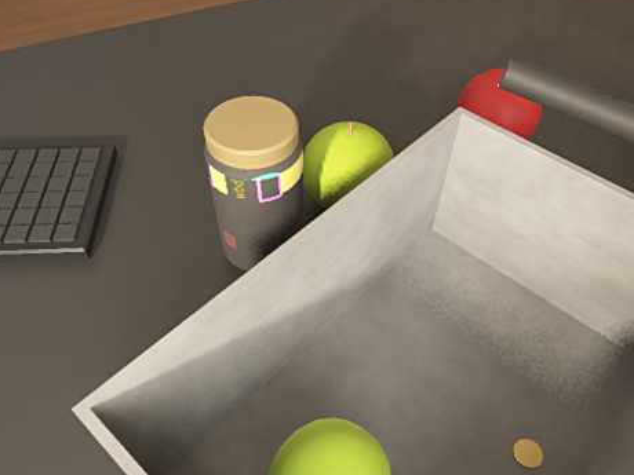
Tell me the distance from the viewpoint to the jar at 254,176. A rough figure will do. 35 centimetres
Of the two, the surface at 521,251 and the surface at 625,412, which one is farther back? the surface at 521,251
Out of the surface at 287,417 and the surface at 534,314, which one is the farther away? the surface at 534,314
